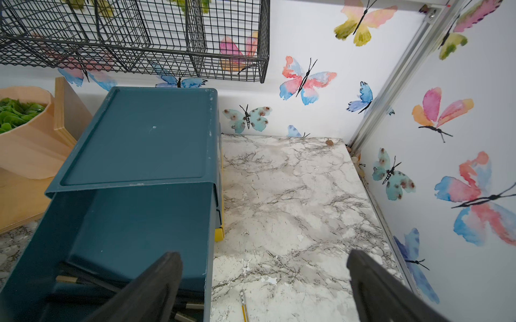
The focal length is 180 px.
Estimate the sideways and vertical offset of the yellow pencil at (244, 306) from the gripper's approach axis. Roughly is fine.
3cm left, then 29cm down

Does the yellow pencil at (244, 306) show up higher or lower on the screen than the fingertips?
lower

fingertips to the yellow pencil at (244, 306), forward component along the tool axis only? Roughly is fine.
12cm

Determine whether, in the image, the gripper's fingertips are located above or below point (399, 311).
above

